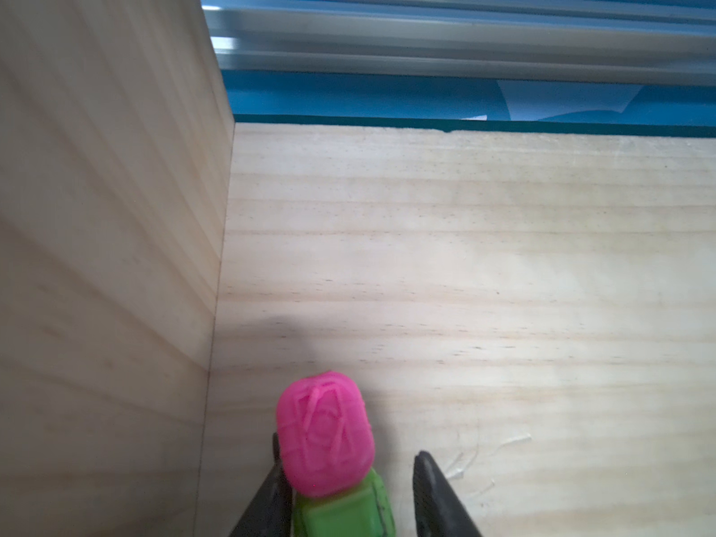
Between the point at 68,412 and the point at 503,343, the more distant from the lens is the point at 503,343.
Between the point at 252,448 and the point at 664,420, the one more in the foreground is the point at 252,448.
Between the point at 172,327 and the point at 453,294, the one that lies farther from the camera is the point at 453,294.
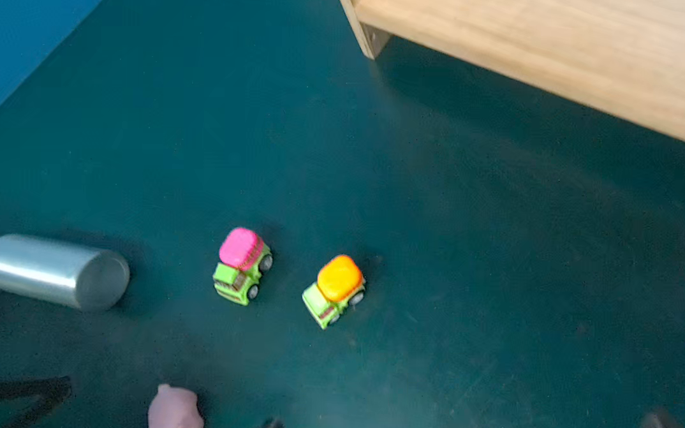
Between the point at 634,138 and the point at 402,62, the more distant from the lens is the point at 402,62.
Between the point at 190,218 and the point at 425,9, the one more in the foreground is the point at 425,9.
